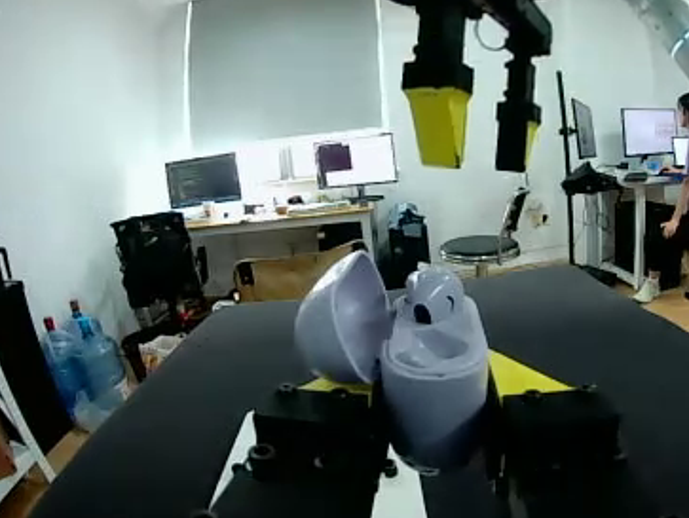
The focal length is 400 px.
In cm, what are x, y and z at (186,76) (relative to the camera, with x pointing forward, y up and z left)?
(280.7, 137.5, 133.8)

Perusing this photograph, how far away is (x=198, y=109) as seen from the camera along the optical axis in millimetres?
2854

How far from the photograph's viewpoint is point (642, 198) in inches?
73.84

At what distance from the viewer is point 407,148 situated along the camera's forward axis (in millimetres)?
2762

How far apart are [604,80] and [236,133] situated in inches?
113.61

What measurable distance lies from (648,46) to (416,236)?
8.294 feet

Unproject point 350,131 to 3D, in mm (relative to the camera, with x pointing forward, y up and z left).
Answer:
(2776, 906, -24)

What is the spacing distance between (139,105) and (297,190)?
145.3cm

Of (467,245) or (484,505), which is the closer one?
(484,505)

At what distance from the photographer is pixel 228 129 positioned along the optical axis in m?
2.86

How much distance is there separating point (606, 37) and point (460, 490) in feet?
11.03

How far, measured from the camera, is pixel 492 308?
554 millimetres

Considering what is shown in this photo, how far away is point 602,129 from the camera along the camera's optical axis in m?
2.45

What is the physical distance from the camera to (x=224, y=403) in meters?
0.41

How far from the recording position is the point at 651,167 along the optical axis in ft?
6.77

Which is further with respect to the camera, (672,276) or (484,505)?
(672,276)

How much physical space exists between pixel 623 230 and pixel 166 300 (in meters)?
2.89

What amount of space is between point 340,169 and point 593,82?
2.04m

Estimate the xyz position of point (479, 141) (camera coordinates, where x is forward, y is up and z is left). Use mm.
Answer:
(2696, 853, -967)

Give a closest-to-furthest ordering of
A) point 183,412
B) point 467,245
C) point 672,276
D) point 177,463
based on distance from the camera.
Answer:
point 177,463 < point 183,412 < point 467,245 < point 672,276

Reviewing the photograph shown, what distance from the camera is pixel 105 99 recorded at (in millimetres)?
2262

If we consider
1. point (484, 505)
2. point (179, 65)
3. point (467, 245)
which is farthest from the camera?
point (179, 65)

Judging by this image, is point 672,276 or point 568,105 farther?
point 568,105
